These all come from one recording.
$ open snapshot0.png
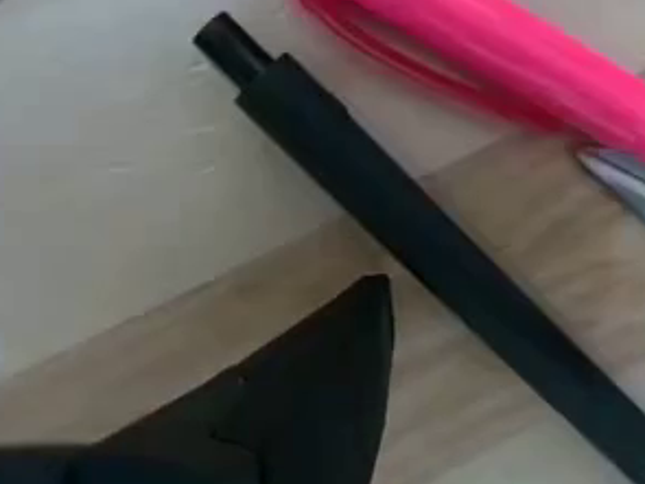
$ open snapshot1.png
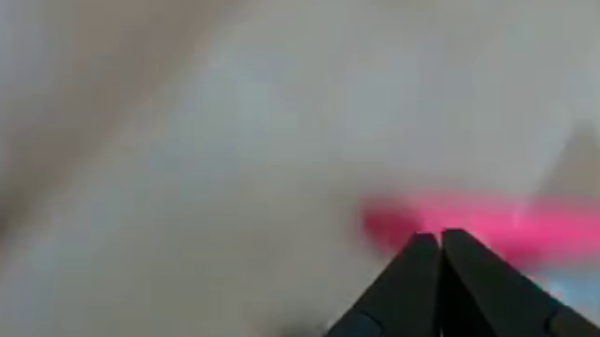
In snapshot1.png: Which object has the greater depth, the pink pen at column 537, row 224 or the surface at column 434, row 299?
pink pen at column 537, row 224

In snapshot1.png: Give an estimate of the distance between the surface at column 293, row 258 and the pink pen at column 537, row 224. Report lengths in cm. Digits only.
6.6

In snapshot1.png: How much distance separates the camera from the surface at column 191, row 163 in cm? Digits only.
13.0

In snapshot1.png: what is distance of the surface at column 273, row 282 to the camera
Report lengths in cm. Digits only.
13.6

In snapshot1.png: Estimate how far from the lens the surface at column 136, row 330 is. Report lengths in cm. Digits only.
12.8

